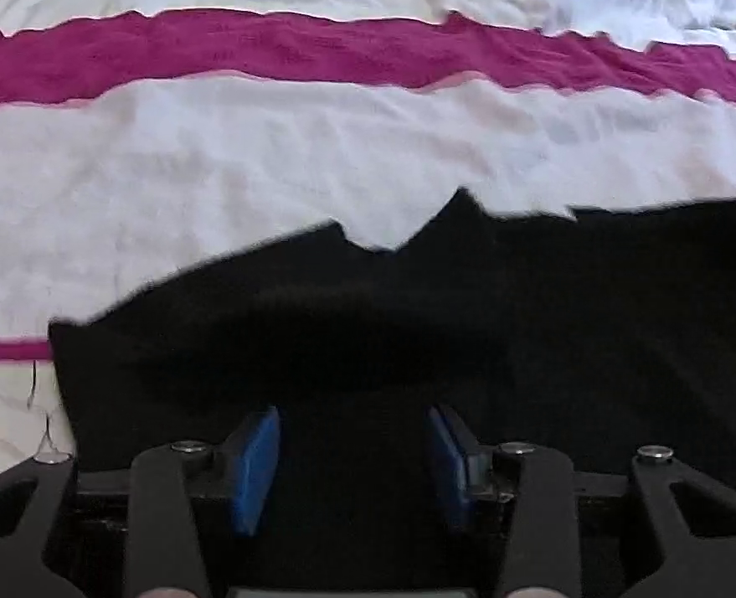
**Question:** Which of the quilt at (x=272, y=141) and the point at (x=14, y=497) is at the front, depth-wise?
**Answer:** Depth-wise, of the quilt at (x=272, y=141) and the point at (x=14, y=497), the nearer is the point at (x=14, y=497).

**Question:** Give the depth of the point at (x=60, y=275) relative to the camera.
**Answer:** In this image, the depth of the point at (x=60, y=275) is roughly 9.3 in.

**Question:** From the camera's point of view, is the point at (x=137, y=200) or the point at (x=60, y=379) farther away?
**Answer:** When the point at (x=60, y=379) and the point at (x=137, y=200) are compared by camera distance, the farther is the point at (x=137, y=200).

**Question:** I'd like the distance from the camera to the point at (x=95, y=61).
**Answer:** The point at (x=95, y=61) has a depth from the camera of 15.7 in.

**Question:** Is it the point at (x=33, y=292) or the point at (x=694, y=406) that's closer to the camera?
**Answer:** When the point at (x=33, y=292) and the point at (x=694, y=406) are compared by distance to the camera, the closer is the point at (x=694, y=406).

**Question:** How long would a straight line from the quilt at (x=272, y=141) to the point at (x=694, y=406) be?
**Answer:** The vector from the quilt at (x=272, y=141) to the point at (x=694, y=406) has a length of 9.3 in.

